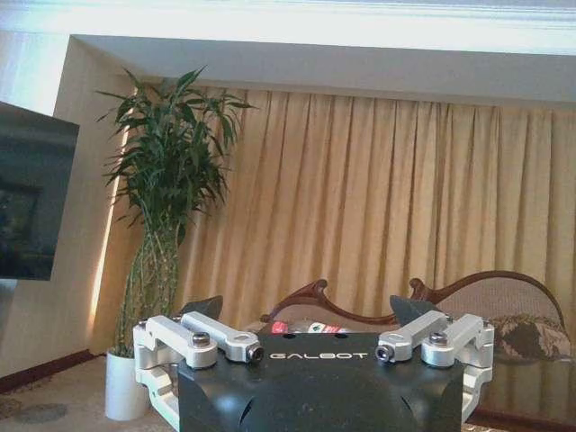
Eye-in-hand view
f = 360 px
- Measure the straight-line distance from point (539, 71) to point (458, 278). Answer in meters.
- 1.44 m
- Which one is more in the foreground, point (458, 278) or point (539, 71)?
- point (539, 71)
- Can you measure point (444, 127) to point (265, 157) (meters)?
- 1.42 m
- Depth estimate for point (93, 173), please. Answer in meters.
- 2.65 m
- How far back from the lens is point (303, 272) (meters)?
- 2.70 m
